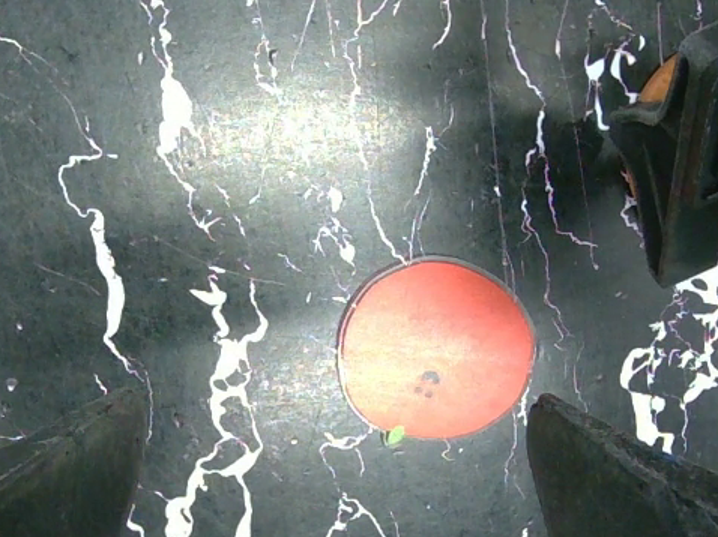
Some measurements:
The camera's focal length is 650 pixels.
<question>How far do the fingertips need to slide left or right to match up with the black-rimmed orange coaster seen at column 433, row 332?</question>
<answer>right by 0.040m</answer>
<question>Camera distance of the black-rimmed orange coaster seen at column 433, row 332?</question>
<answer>0.277m</answer>
